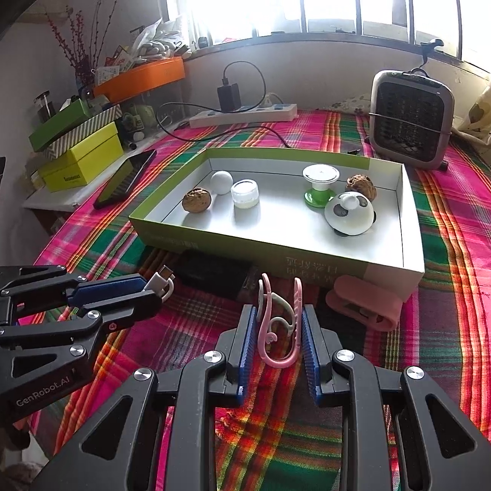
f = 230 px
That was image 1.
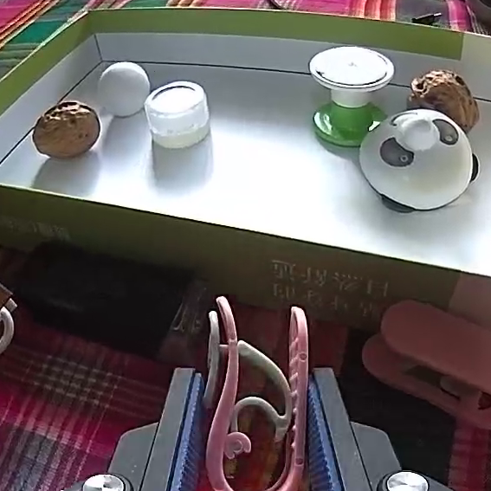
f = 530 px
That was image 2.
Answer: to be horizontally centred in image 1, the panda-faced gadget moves left.
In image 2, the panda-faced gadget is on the right.
